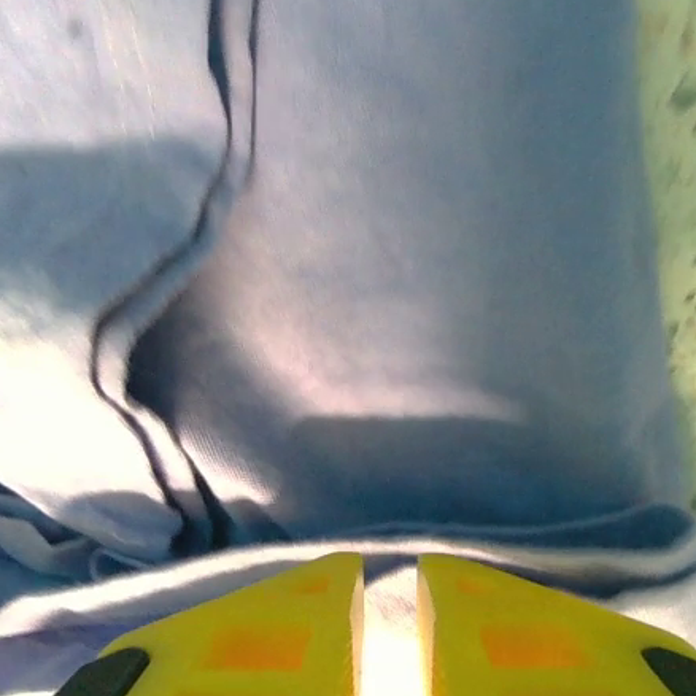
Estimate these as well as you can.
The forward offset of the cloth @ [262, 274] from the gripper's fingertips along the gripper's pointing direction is 3.8 cm.
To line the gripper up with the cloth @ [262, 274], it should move 2.3 cm left and 3.5 cm up.
